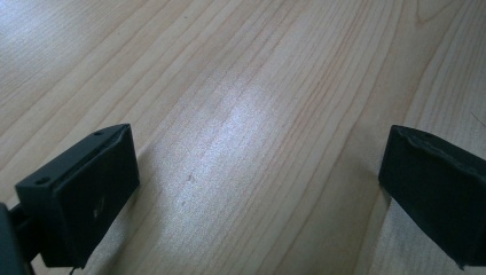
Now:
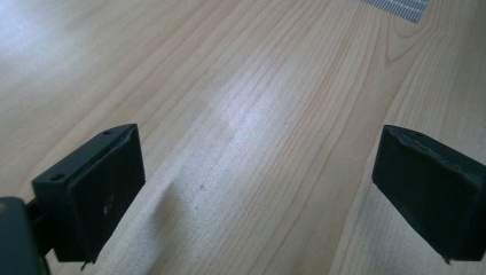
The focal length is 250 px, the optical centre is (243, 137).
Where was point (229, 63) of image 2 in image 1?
[225, 26]
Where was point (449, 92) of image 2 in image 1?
out of view
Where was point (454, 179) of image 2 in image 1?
on the gripper
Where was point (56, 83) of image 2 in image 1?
[12, 51]
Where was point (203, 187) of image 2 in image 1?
[192, 177]
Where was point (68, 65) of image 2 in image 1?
[27, 30]
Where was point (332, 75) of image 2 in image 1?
[351, 38]
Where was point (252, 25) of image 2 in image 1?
out of view
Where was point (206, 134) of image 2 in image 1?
[196, 112]
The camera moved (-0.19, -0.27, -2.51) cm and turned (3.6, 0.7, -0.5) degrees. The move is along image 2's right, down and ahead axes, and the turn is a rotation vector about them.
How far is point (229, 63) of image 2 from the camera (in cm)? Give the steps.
Same point in image 1: (225, 26)
Lens distortion: small
With the camera's turn undone = (225, 26) rotated by (-3.6, -0.7, 0.5) degrees = (223, 44)
Parallax in y = 44 - 63 = -19 px
Pixels from centre = 44 - 137 = -93 px
Depth = (focal length * move down - pixels from centre * move ahead) / parallax = (250 * (-0.27) - (-93) * (-2.51)) / (-19) = (-67.5 - 233.43) / (-19) = -300.93 / (-19) = 15.8 cm
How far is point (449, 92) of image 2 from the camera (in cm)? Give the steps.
Same point in image 1: out of view, so can't triangulate
Depth: about 14.9 cm
